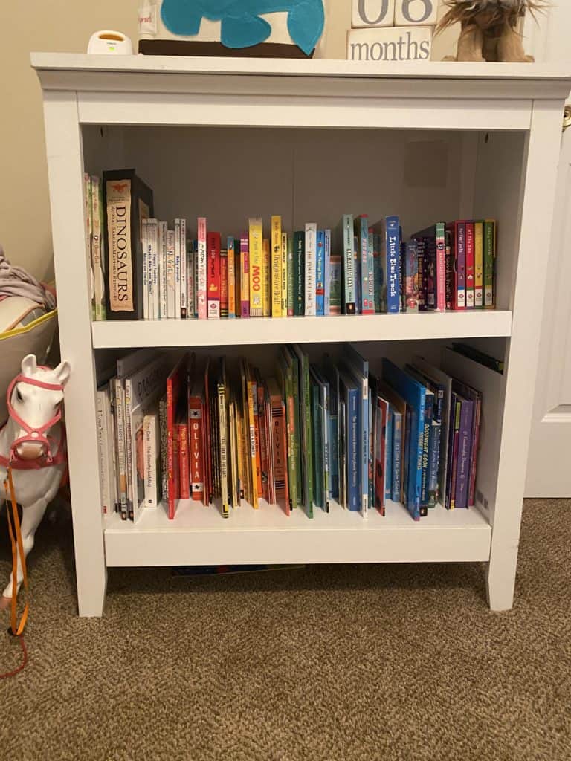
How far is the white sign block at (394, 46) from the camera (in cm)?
90.5
